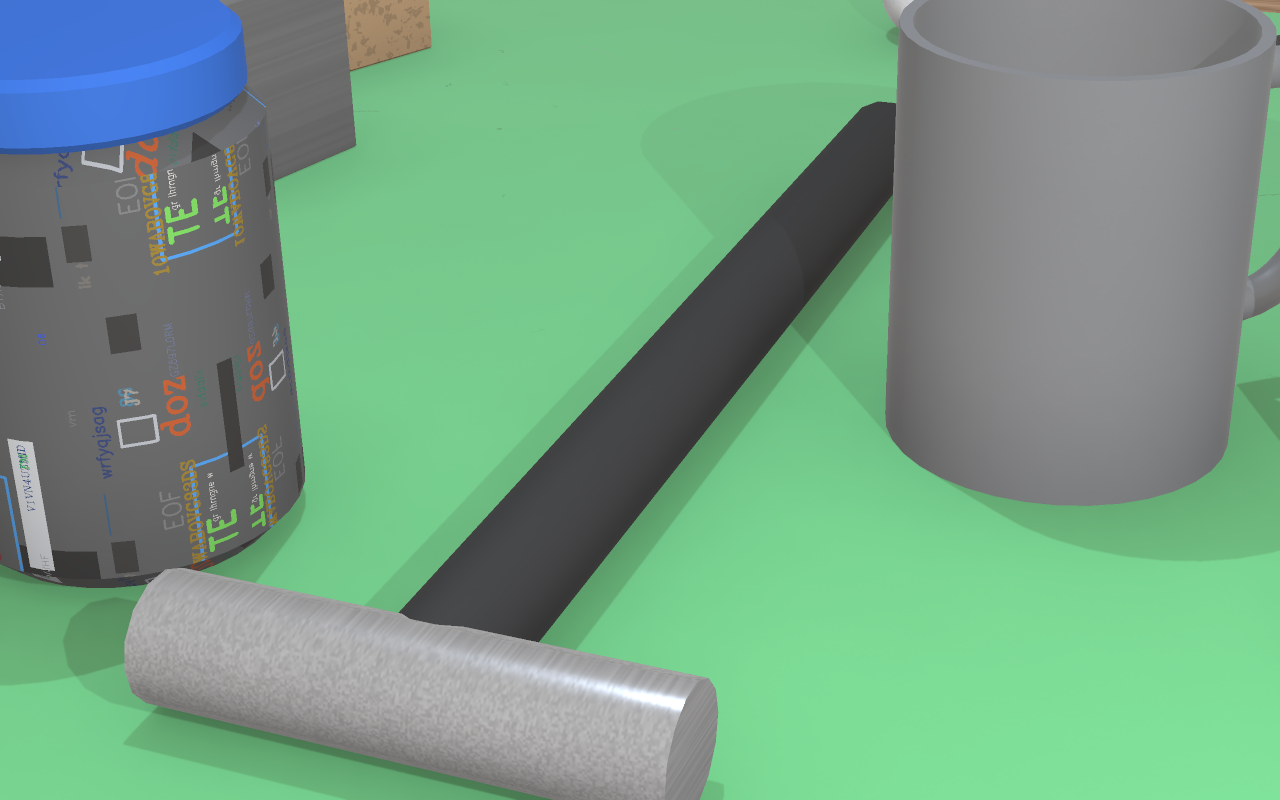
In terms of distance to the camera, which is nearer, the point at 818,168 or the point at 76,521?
the point at 76,521

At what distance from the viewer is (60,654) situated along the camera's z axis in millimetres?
425

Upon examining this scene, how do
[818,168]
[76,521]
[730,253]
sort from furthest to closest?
1. [818,168]
2. [730,253]
3. [76,521]

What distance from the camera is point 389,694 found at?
1.230 ft

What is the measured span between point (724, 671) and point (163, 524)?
122mm

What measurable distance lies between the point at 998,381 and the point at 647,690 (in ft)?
0.450

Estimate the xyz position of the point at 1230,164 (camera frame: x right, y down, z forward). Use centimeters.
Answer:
(12.6, -5.0, 44.4)

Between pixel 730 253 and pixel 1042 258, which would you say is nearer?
pixel 1042 258

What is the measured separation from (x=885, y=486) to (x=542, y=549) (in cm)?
10.1

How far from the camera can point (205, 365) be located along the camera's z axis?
42.9 centimetres

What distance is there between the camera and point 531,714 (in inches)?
14.41

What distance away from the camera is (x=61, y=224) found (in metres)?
0.404

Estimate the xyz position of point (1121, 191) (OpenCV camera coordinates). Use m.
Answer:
(0.101, -0.044, 0.436)

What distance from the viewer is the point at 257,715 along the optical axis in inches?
15.28

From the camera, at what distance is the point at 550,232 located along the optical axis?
2.040ft

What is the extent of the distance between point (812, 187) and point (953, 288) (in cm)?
12.6

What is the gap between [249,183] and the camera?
0.428 meters
